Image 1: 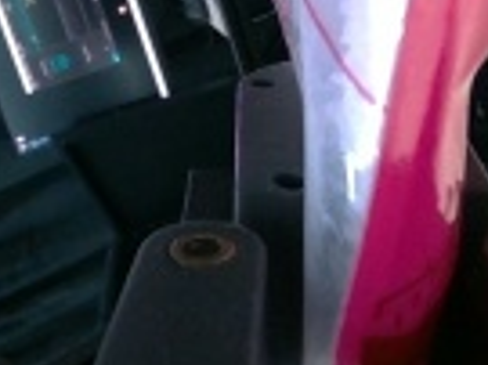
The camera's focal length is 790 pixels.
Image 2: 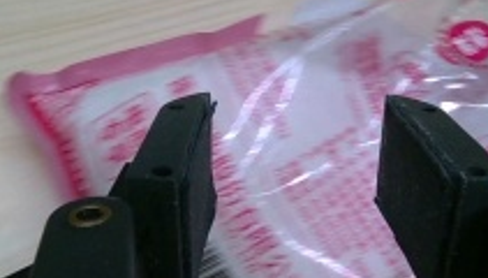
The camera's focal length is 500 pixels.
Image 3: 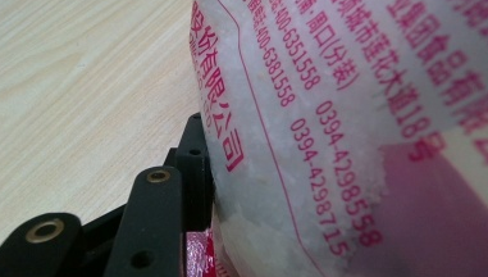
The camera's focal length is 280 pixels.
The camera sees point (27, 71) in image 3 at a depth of 17 cm.
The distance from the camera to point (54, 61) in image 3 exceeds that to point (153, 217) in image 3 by 12 cm.
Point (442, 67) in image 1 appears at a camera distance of 7 cm.
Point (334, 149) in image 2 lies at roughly 17 cm from the camera.
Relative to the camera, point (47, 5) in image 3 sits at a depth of 19 cm.
